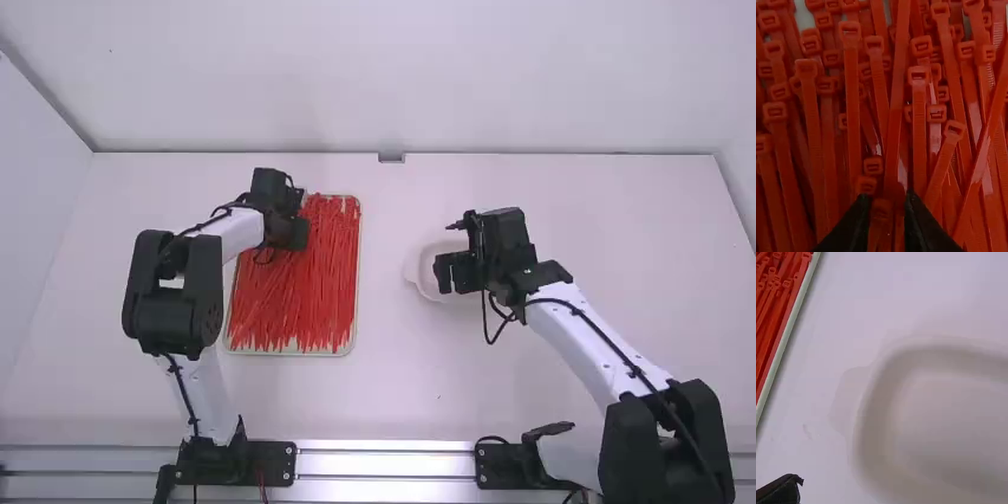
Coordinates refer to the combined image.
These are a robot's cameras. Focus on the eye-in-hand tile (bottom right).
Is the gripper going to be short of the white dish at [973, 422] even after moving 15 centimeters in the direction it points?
No
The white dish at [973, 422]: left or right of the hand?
Right
